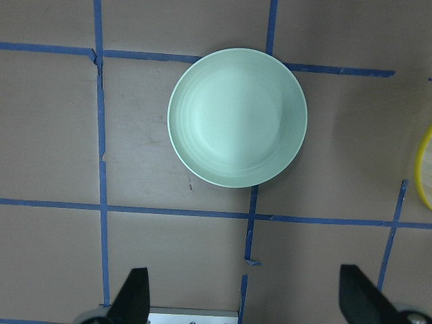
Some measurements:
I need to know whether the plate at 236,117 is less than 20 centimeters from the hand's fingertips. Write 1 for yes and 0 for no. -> 0
